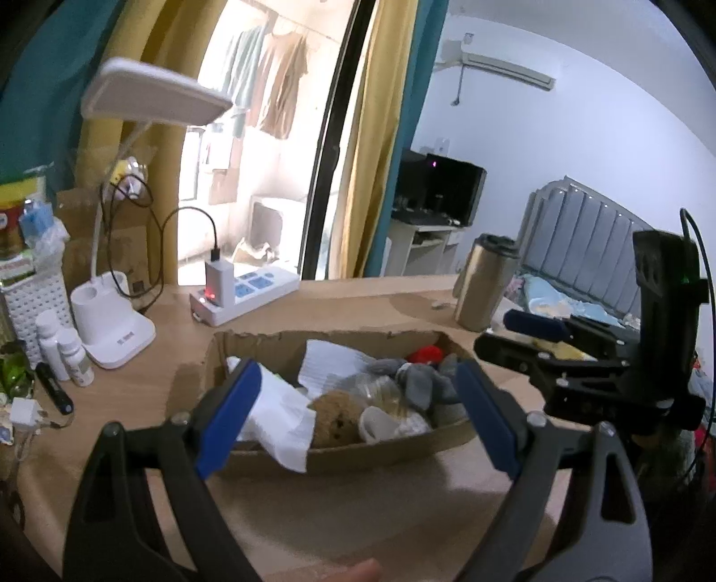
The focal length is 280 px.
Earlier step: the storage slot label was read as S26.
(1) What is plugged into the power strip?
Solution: A white charger with a black cable
(2) Which of the steel tumbler near (483, 281) and the point near (331, 461) is at the front, depth-wise?
Solution: the point near (331, 461)
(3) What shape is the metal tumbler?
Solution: It is roughly cylindrical.
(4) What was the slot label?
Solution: S26
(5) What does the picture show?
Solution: A gripper's jaws reach toward an open box of assorted items on a wooden desk, with a lamp, a power strip and a metal tumbler around it and a bedroom behind.
(6) What's the distance to pixel (251, 237) from the camera position? Say it as you would aloud.
Solution: two hundred fifty centimetres
(7) Seen from the camera, which is farther off, the point near (336, 416) or pixel (421, 59)?
Solution: pixel (421, 59)
